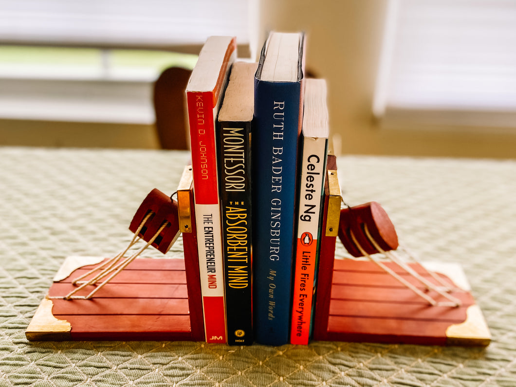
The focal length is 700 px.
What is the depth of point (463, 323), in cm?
70.1
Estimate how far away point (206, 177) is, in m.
0.601
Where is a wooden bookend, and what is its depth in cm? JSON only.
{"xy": [128, 297], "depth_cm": 71.7}
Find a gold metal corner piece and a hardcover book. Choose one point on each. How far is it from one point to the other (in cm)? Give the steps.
Gold metal corner piece: at (185, 200), depth ≈ 61.5 cm
Hardcover book: at (275, 181), depth ≈ 60.4 cm
Difference in the image plane ≈ 8.1 cm
Depth difference = 61.5 - 60.4 = 1.1 cm
Distance = √(difference in the image plane² + depth difference²) = √(8.1² + 1.1²) = 8.2 cm
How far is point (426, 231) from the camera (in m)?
0.857
